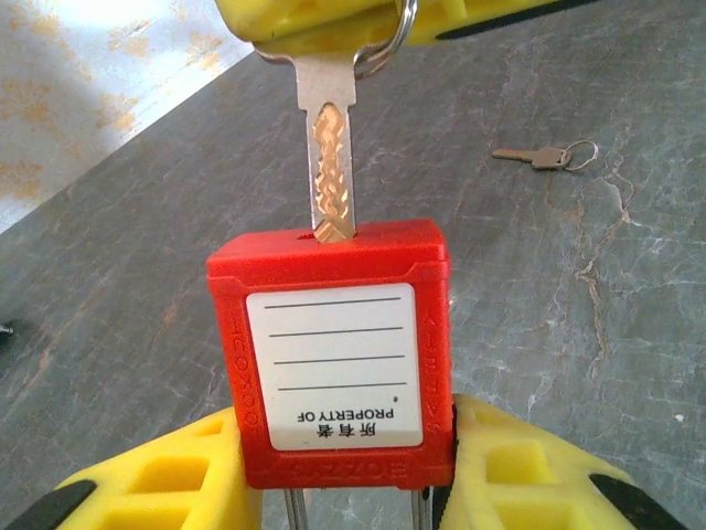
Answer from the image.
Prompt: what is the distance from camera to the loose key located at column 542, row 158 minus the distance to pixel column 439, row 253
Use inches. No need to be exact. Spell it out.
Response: Nine inches.

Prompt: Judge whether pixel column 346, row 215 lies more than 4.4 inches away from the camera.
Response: Nope.

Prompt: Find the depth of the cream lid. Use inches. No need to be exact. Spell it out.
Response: Not in this picture.

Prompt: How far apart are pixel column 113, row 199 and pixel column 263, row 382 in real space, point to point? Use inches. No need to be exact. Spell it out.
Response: Nineteen inches.

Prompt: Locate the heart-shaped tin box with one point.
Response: Not found.

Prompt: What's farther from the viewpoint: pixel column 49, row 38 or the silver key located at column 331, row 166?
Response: Pixel column 49, row 38.

